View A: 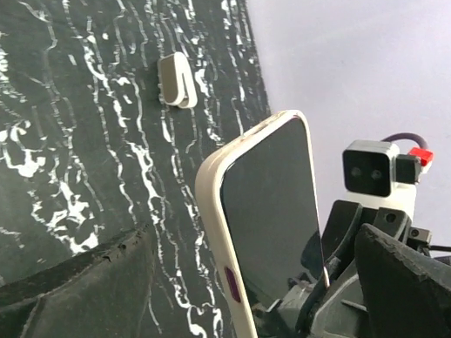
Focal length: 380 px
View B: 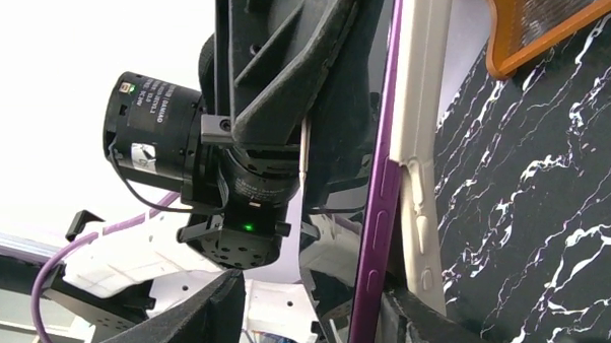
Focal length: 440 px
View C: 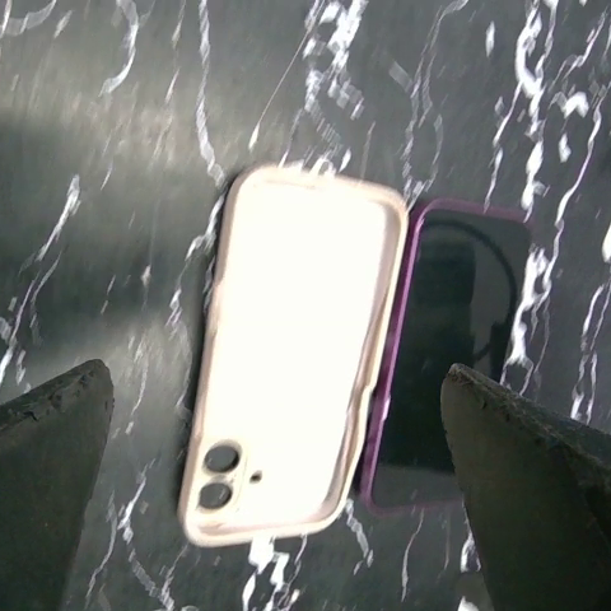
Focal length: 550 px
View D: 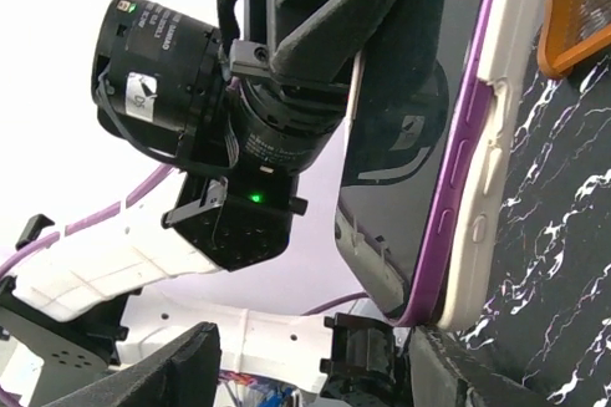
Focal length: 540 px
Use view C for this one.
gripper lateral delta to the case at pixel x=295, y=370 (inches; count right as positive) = 0.3
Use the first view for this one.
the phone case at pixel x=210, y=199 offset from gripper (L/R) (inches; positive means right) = -0.6
